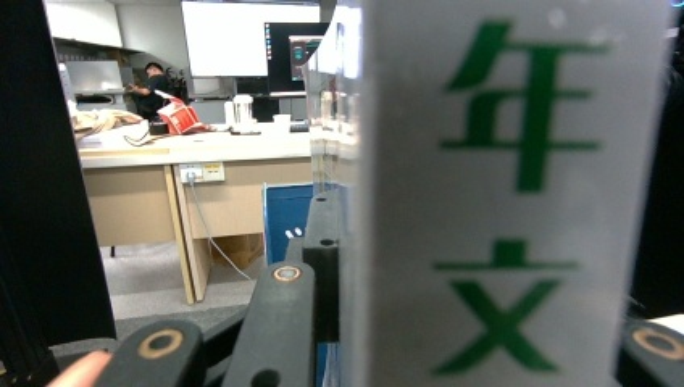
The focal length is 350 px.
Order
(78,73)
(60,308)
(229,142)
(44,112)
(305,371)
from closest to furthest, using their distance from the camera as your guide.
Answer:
(305,371), (44,112), (60,308), (229,142), (78,73)

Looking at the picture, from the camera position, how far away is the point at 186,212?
1479 millimetres

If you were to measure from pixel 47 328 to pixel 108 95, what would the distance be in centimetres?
407.6

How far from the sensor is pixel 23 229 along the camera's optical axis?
102.1 cm

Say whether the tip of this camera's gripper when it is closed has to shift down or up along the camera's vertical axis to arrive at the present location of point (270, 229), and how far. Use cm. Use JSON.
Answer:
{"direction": "down", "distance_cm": 2.8}

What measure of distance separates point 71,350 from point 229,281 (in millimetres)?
677

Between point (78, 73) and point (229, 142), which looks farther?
point (78, 73)

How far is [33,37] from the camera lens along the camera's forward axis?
34.80 inches

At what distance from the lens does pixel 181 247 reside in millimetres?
1531

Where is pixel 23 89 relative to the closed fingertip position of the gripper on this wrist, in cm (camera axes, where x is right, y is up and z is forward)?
(-84.5, 28.2, 79.8)

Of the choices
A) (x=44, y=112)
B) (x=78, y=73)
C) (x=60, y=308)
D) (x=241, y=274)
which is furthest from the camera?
(x=78, y=73)

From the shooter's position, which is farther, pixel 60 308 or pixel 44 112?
pixel 60 308

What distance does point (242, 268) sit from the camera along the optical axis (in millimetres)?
1919

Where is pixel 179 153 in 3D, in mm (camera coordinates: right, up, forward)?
(-643, 160, 1387)

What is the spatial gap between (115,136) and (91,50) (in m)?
4.52

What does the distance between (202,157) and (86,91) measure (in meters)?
3.84

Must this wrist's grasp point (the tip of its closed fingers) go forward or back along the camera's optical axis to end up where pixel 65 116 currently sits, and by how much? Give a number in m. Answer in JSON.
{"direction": "forward", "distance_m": 0.844}

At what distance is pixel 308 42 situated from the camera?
1.72 metres

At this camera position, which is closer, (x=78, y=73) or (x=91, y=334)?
(x=91, y=334)

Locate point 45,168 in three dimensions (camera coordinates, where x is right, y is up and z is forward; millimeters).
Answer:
(-839, 73, 984)

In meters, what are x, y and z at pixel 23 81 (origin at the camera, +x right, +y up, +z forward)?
(-0.830, 0.294, 0.907)

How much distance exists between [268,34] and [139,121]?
763 millimetres

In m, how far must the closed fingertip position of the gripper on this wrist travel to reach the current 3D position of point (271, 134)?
1.54

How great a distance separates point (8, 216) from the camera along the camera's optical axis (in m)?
1.00

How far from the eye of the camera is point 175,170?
1.41 metres

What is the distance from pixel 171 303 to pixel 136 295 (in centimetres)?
21.5

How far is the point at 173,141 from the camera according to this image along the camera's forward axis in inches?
59.36
